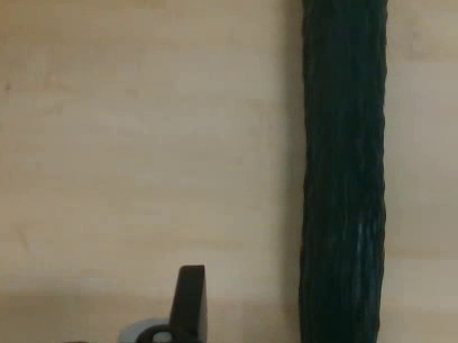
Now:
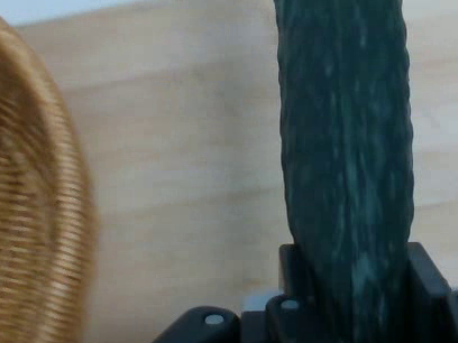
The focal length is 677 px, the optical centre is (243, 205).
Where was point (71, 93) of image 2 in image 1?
out of view
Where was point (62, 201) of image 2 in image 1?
out of view
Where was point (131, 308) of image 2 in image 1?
out of view
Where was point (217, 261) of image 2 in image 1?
out of view
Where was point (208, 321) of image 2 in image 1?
on the gripper
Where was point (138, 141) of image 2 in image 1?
out of view
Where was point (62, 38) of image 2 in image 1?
out of view
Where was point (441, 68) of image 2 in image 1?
out of view
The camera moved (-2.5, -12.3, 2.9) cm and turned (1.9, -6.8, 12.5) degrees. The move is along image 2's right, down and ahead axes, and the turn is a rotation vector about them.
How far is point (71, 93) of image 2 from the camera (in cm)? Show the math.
Match in image 1: out of view, so can't triangulate
Depth by eye: about 36.6 cm
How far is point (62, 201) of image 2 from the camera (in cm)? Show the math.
Match in image 1: out of view, so can't triangulate
Depth by eye: about 26.1 cm
